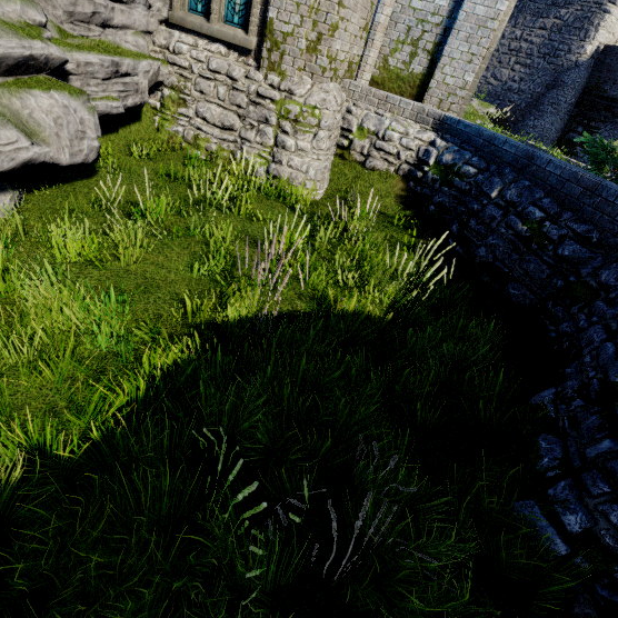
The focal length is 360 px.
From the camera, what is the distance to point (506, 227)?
667cm

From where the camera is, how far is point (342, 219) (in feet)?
26.6

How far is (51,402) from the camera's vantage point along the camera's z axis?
10.8ft

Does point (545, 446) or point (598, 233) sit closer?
point (545, 446)

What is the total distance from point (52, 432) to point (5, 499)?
1.86 feet

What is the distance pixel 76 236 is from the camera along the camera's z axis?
5059mm

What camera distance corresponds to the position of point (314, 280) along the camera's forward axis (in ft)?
19.2

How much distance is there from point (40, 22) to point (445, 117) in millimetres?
8135

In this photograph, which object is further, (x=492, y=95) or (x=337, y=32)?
(x=492, y=95)

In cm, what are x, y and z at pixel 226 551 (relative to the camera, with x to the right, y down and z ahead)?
(-60, 174, 261)

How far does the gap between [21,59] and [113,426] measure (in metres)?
5.44

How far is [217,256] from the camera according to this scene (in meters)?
5.52

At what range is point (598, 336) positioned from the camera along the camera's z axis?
458 cm

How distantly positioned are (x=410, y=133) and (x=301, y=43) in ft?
10.5

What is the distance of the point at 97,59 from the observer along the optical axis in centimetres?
658

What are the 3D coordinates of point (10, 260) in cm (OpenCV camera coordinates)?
(-376, -62, 434)

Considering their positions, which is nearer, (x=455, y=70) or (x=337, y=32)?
(x=337, y=32)

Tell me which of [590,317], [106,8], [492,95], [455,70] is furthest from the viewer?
[492,95]

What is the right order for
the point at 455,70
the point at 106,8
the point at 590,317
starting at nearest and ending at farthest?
1. the point at 590,317
2. the point at 106,8
3. the point at 455,70

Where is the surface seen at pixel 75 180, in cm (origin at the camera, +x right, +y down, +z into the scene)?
(-451, -248, 661)

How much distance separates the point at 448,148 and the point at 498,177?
1.51 meters

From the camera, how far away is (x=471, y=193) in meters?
7.51

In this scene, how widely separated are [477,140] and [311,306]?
566 centimetres
